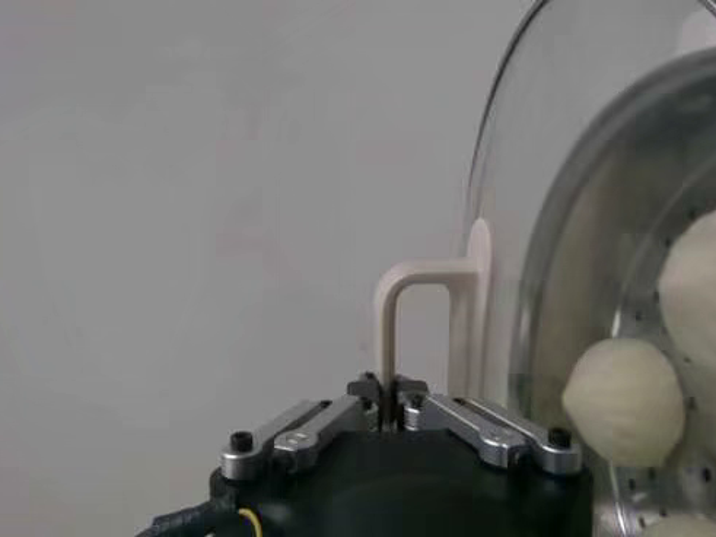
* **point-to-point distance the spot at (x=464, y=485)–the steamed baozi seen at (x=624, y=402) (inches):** 7.0
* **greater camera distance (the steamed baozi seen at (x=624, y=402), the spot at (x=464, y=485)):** steamed baozi seen at (x=624, y=402)
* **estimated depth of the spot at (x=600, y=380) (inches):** 11.2
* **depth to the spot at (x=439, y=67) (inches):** 19.2
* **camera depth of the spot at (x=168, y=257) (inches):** 20.0
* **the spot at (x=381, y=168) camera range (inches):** 19.6
